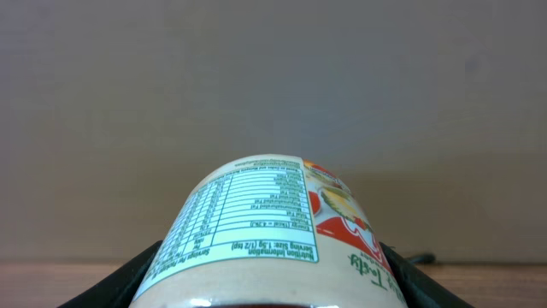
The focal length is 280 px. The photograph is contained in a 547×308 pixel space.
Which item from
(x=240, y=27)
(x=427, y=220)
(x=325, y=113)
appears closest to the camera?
(x=240, y=27)

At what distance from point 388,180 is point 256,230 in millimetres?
182

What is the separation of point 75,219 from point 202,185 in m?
0.29

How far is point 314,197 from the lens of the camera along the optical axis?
0.241ft

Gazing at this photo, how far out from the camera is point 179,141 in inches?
8.35

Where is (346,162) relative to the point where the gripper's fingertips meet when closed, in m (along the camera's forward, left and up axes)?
(0.114, -0.057, 0.027)

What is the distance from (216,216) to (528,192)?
25.1 centimetres

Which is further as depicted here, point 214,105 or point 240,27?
point 214,105

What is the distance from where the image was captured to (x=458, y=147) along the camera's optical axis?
18.9 centimetres

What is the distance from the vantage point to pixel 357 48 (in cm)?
15.4

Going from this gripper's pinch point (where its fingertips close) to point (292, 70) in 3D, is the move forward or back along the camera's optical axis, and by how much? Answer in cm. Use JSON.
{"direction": "forward", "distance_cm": 7.2}

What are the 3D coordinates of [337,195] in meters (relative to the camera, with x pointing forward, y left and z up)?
(0.079, -0.019, -0.012)

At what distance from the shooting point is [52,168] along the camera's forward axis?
24.8 cm

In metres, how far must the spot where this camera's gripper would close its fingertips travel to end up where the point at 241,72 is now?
0.11

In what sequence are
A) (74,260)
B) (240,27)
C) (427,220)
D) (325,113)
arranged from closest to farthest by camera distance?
(240,27) < (325,113) < (427,220) < (74,260)

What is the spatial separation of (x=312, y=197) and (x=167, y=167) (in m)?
0.19

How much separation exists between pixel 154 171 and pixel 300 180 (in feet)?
0.63

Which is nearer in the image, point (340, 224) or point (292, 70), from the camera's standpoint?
point (340, 224)

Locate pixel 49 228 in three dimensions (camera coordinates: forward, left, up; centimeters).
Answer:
(31.5, 25.4, -8.7)

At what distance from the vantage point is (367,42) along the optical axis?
15.1cm

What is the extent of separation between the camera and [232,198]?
0.07m

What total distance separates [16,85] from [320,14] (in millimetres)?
212

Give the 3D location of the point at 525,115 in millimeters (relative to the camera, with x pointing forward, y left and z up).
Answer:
(170, -157, 23)

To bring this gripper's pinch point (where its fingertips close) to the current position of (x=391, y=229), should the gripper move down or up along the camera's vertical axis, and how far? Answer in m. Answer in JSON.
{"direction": "down", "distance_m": 0.035}

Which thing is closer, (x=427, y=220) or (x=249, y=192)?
(x=249, y=192)

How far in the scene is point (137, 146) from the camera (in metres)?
0.22

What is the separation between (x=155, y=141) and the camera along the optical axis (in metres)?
0.21
